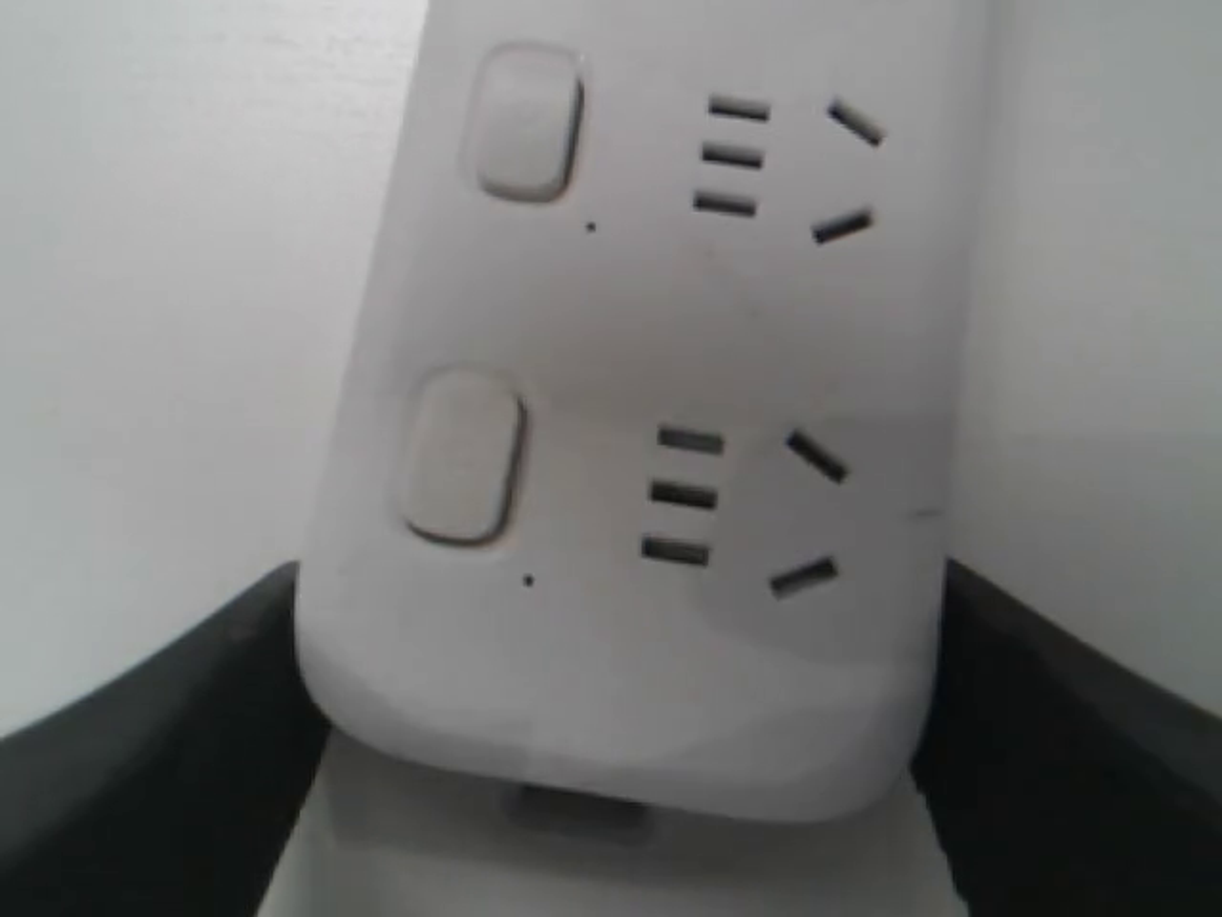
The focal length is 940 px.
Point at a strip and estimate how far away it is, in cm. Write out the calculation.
Position in the image: (631, 633)
Opposite edges: (353, 364), (954, 417)
Span in pixels = √((954 − 353)² + (417 − 364)²) = 603 px
Actual span ≈ 6.4 cm
Depth = focal length × actual span / span in pixels = 940 × 6.4 / 603 = 10.0 cm
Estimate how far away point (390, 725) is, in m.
0.09
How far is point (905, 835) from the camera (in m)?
0.12
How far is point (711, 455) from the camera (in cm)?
9.7
